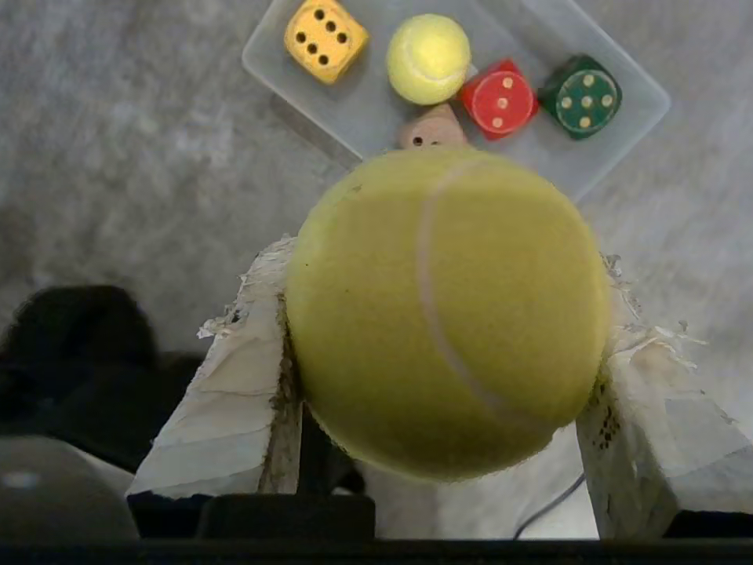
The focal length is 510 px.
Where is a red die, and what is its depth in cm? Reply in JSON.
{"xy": [498, 100], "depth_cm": 37.9}
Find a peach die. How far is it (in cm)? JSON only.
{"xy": [431, 130], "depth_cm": 38.9}
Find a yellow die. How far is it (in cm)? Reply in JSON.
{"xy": [325, 39], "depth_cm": 36.6}
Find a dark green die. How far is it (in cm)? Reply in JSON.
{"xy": [580, 96], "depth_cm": 37.6}
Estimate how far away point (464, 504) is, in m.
0.622
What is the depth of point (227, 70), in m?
0.430
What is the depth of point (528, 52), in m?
0.414
